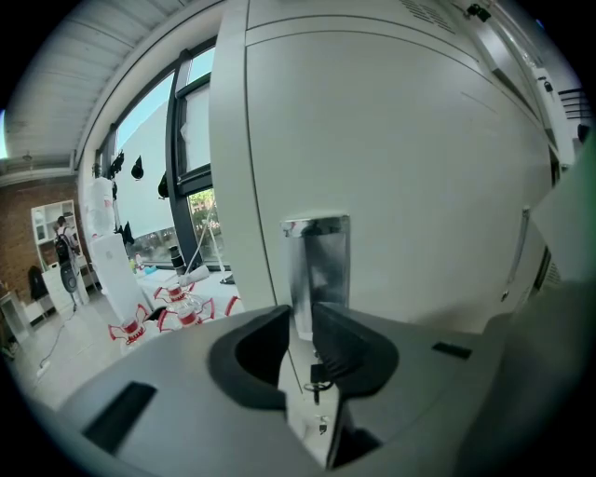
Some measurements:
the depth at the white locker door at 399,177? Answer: Approx. 88 mm
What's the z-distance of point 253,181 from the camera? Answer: Approx. 98 mm
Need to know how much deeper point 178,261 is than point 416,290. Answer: Approx. 797 mm
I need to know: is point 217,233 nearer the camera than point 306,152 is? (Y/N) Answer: N
